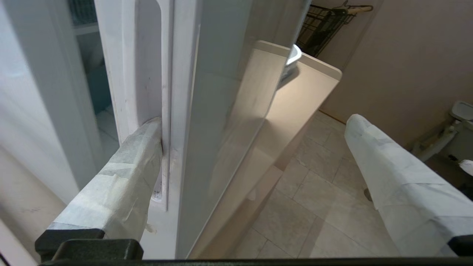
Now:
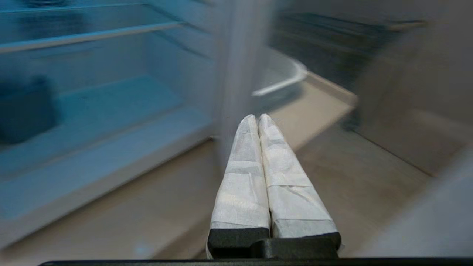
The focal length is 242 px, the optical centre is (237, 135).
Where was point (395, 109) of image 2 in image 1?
[352, 85]
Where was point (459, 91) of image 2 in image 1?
[402, 66]
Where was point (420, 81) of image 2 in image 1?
[372, 58]
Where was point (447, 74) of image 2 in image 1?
[392, 52]
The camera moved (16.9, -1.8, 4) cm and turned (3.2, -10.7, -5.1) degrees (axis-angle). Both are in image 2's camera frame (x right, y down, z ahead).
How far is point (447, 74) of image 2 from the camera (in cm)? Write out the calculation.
Same point in image 1: (392, 52)
Lens distortion: small
With the camera's turn undone = (392, 52) rotated by (-3.2, 10.7, 5.1) degrees = (469, 73)
Parallax in x = 469 - 447 = 22 px
Pixels from centre = 469 - 237 = 232 px
Depth = (focal length * move right - pixels from centre * move ahead) / parallax = (242 * 16.9 - 232 * 4) / 22 = (4089.8 - 928) / 22 = 3161.8 / 22 = 143.7 cm
